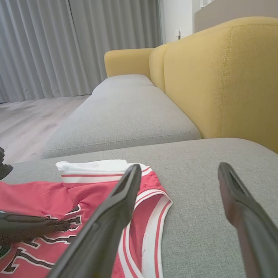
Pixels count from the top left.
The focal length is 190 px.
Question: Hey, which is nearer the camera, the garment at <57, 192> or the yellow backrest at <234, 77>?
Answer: The garment is the nearer one.

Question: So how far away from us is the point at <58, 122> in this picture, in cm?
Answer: The depth is 219.4 centimetres.

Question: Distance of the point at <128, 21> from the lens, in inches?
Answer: About 130.1 inches.

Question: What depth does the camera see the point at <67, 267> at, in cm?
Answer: Around 5.9 centimetres.

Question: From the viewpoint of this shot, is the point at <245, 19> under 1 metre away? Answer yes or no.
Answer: yes

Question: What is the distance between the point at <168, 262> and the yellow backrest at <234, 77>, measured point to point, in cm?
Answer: They're about 54.3 centimetres apart.

